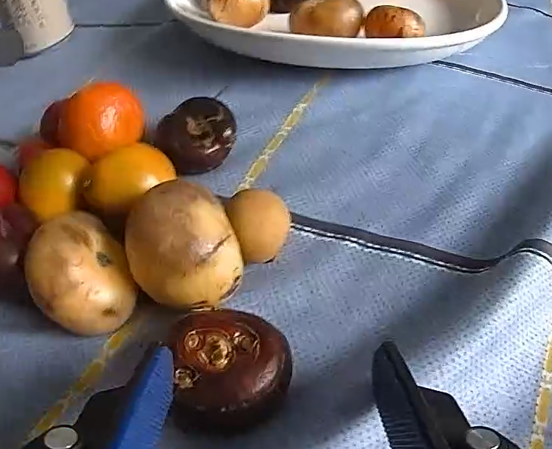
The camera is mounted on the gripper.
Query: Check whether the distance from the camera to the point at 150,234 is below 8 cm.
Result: no
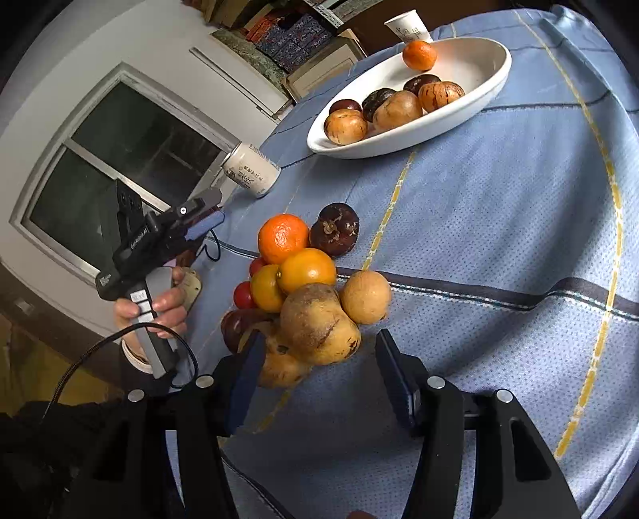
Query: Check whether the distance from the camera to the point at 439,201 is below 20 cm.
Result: yes
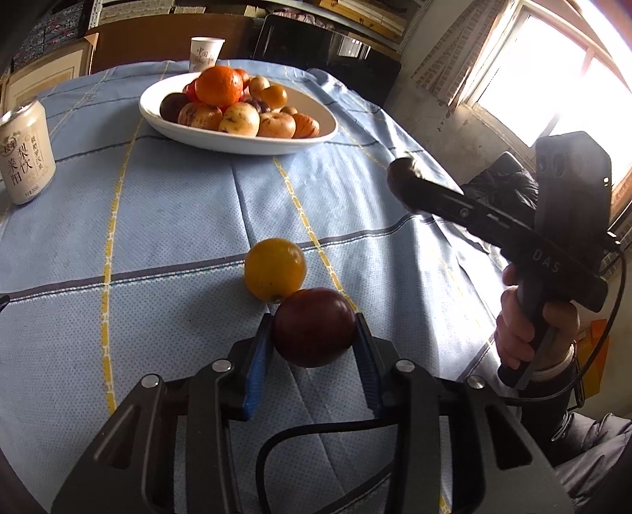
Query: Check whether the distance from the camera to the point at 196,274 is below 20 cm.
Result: yes
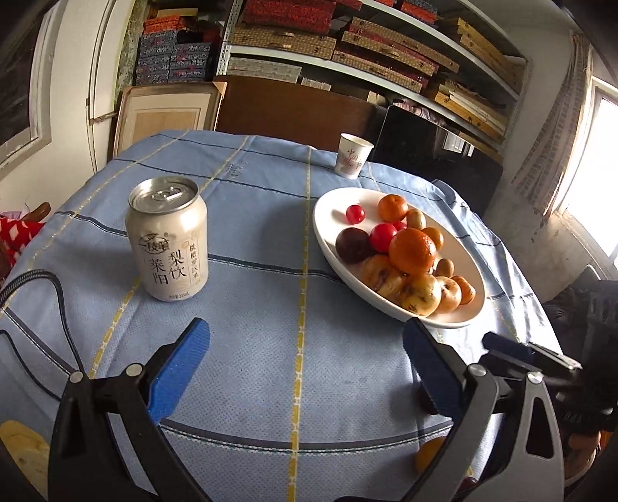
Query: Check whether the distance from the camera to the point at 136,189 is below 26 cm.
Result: yes
